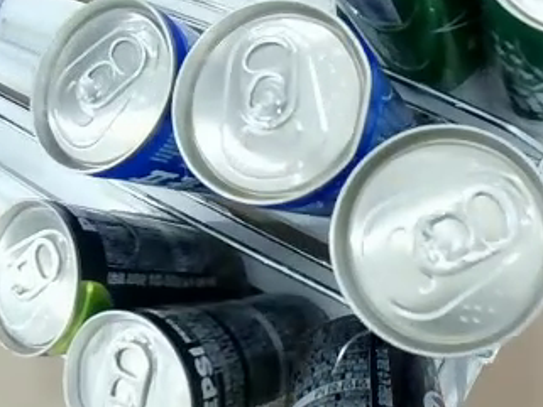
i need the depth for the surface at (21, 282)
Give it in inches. 7.4 inches
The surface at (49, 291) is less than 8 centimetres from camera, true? Nope
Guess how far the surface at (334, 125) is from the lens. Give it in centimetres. 14.2 centimetres
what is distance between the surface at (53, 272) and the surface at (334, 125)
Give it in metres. 0.101 metres
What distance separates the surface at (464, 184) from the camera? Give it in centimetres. 12.9 centimetres
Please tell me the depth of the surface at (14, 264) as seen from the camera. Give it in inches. 7.4 inches
